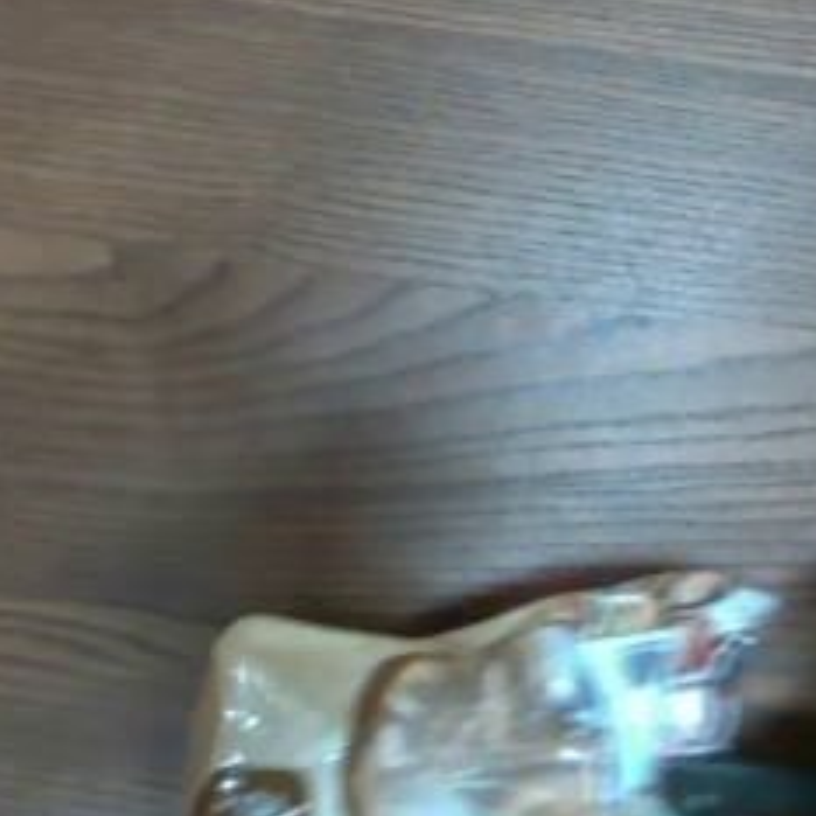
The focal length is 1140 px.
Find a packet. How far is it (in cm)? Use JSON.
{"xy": [418, 768], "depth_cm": 36.3}
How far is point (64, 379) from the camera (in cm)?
39.3
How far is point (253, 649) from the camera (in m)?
0.373
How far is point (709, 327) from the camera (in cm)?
40.3
